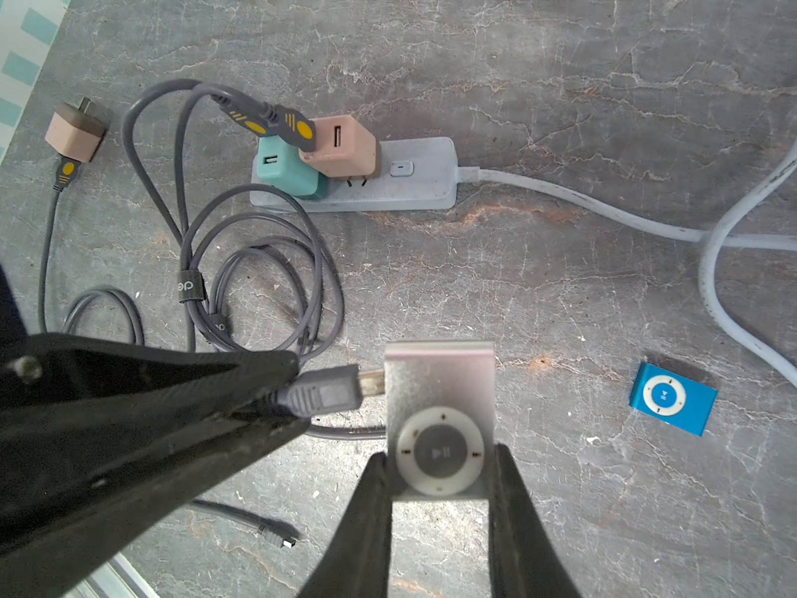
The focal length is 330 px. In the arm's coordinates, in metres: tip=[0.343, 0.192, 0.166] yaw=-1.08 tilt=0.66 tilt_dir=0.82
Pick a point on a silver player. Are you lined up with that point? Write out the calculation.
Silver player: at (439, 382)
Where the gripper would land if it went straight down: (433, 480)
Error right in the picture: about 0.004 m
Error up in the picture: about 0.027 m
Picture right, in the arm's axes = (cos(yaw), sin(yaw)) = (cos(-1.08), sin(-1.08)) = (0.471, -0.882)
Picture up, in the arm's axes = (-sin(yaw), cos(yaw)) = (0.882, 0.471)
Move = error right * picture right + error up * picture up = 0.004 * (0.471, -0.882) + 0.027 * (0.882, 0.471) = (0.026, 0.009) m
Target = tip + move = (0.343, 0.192) + (0.026, 0.009) = (0.369, 0.201) m
Length of the move = sqrt(0.026^2 + 0.009^2) = 0.028 m
Lined up (within 0.02 m)? 0.028 >= 0.02, so no
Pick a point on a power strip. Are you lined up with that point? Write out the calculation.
Power strip: at (420, 178)
Where the gripper would land if it went straight down: (433, 480)
Error right in the picture: about -0.040 m
Error up in the picture: about 0.147 m
Picture right, in the arm's axes = (cos(yaw), sin(yaw)) = (cos(-1.08), sin(-1.08)) = (0.471, -0.882)
Picture up, in the arm's axes = (-sin(yaw), cos(yaw)) = (0.882, 0.471)
Move = error right * picture right + error up * picture up = -0.040 * (0.471, -0.882) + 0.147 * (0.882, 0.471) = (0.111, 0.105) m
Target = tip + move = (0.343, 0.192) + (0.111, 0.105) = (0.454, 0.297) m
Length of the move = sqrt(0.111^2 + 0.105^2) = 0.153 m
Lined up (within 0.02 m)? 0.153 >= 0.02, so no
